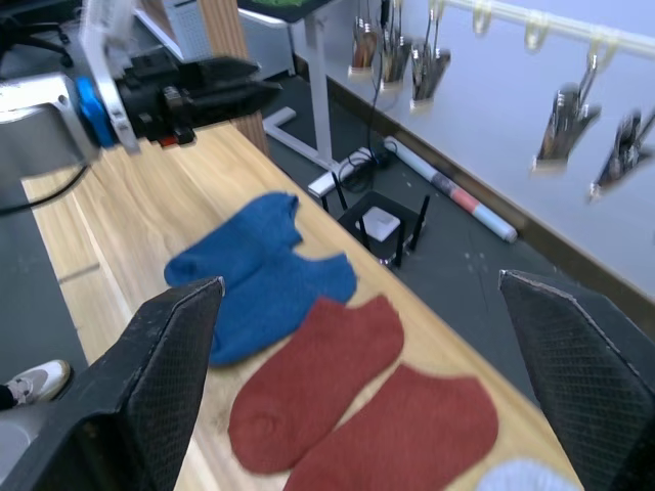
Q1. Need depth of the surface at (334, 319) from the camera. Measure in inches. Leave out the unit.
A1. 15.4

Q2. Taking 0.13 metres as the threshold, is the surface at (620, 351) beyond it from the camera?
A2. Nope.

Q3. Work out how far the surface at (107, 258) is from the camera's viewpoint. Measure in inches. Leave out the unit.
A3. 18.5

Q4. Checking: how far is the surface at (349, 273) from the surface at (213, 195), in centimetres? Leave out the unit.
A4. 22.2

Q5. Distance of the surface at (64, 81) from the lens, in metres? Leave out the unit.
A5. 0.266

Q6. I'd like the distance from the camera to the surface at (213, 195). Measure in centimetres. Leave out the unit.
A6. 52.5

